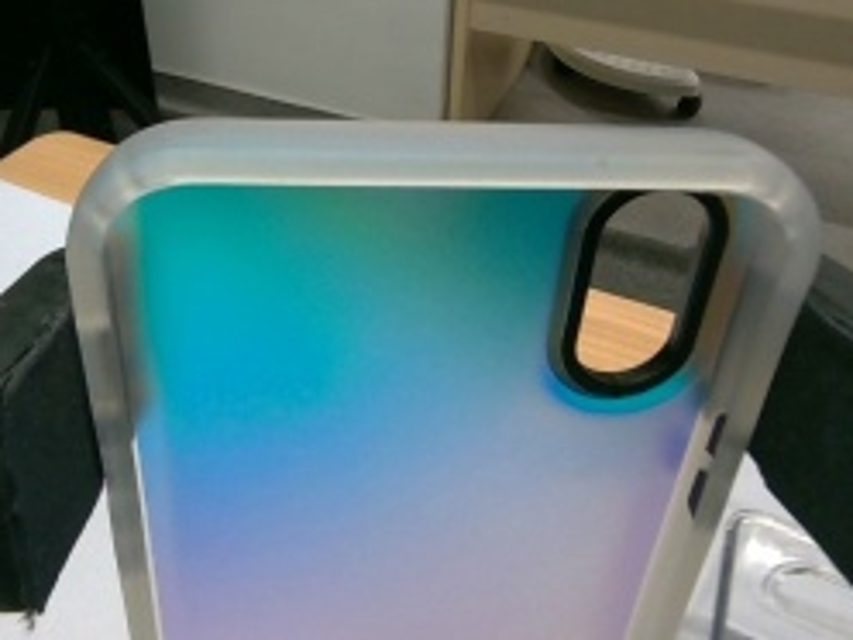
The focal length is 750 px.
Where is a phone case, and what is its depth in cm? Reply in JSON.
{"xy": [380, 476], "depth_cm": 8.4}
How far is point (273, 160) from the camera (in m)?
0.063
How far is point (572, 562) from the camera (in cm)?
9.1
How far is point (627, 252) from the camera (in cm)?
144.6
